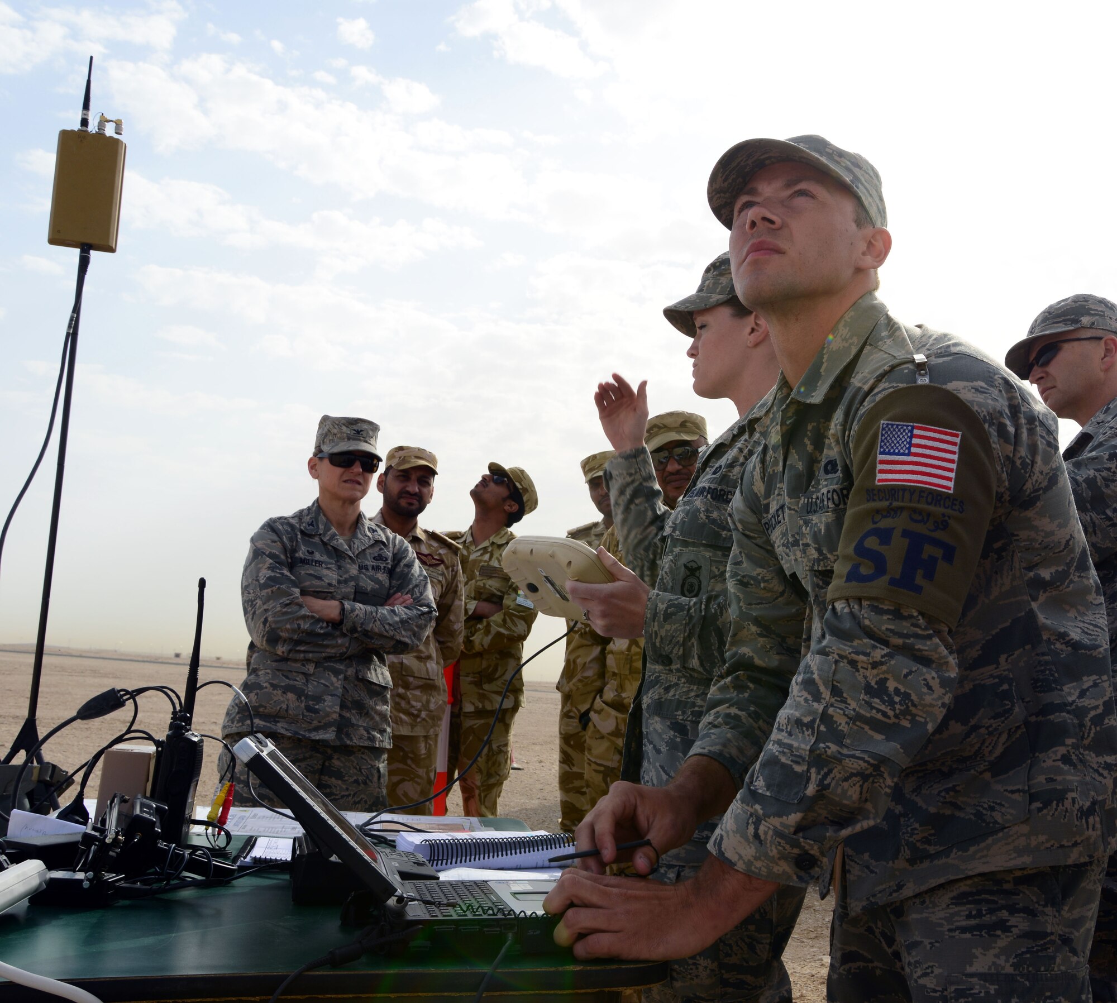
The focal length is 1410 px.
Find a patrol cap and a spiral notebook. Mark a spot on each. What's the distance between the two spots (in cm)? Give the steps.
Patrol cap: pixel (800, 153), depth ~ 189.9 cm
Spiral notebook: pixel (487, 848), depth ~ 201.9 cm
Offset across the image ~ 105.9 cm
Depth offset = 201.9 - 189.9 = 12.0 cm
Distance = sqrt(offset across the image**2 + depth offset**2) = sqrt(105.9**2 + 12.0**2) = 106.6 cm
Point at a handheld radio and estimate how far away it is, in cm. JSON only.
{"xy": [181, 750], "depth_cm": 204.4}
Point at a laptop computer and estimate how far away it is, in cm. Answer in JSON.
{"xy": [418, 898], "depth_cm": 165.1}
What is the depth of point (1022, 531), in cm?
162.4
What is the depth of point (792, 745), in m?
1.548
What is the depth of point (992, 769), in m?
1.592
